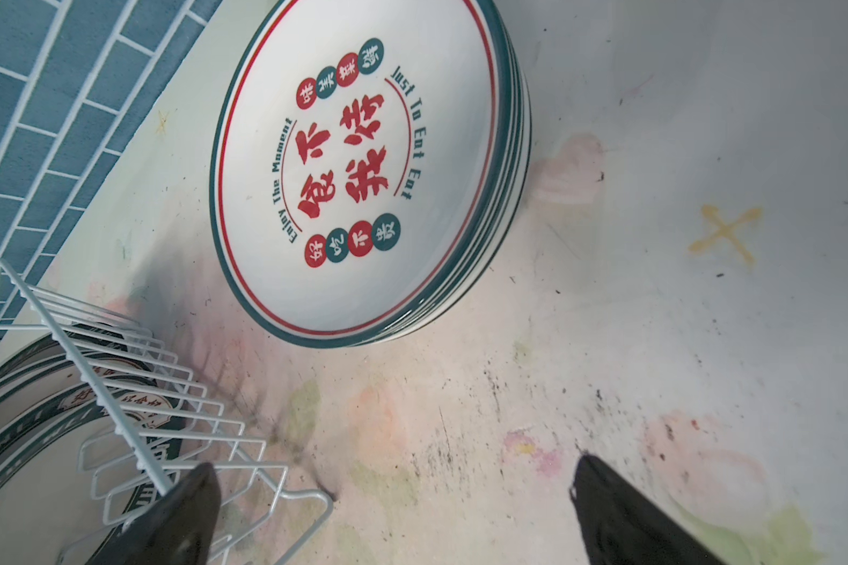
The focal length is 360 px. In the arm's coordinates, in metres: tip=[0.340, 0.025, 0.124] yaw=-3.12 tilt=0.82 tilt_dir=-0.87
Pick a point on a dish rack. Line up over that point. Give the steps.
Dish rack: pixel (228, 449)
Where the gripper would land: (509, 403)
Gap right in the picture ~ -0.234 m
Gap up in the picture ~ -0.059 m
Picture right, in the arm's axes = (cos(yaw), sin(yaw)) = (cos(-3.12), sin(-3.12)) = (-1.000, -0.022)
Picture up, in the arm's axes = (-sin(yaw), cos(yaw)) = (0.022, -1.000)
Move = gap right * picture right + gap up * picture up = -0.234 * (-1.000, -0.022) + (-0.059) * (0.022, -1.000) = (0.233, 0.064) m
Target = tip + move = (0.340, 0.025) + (0.233, 0.064) = (0.573, 0.089) m
Distance to move = sqrt(0.233**2 + 0.064**2) = 0.242 m
Already lined up (within 0.02 m)? 0.242 >= 0.02, so no
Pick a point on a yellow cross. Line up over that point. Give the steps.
Yellow cross: pixel (725, 230)
Where the gripper would land: (509, 403)
Gap right in the picture ~ 0.091 m
Gap up in the picture ~ 0.073 m
Picture right, in the arm's axes = (cos(yaw), sin(yaw)) = (cos(-3.12), sin(-3.12)) = (-1.000, -0.022)
Picture up, in the arm's axes = (-sin(yaw), cos(yaw)) = (0.022, -1.000)
Move = gap right * picture right + gap up * picture up = 0.091 * (-1.000, -0.022) + 0.073 * (0.022, -1.000) = (-0.089, -0.075) m
Target = tip + move = (0.340, 0.025) + (-0.089, -0.075) = (0.251, -0.050) m
Distance to move = sqrt((-0.089)**2 + (-0.075)**2) = 0.116 m
Already lined up (within 0.02 m)? 0.116 >= 0.02, so no
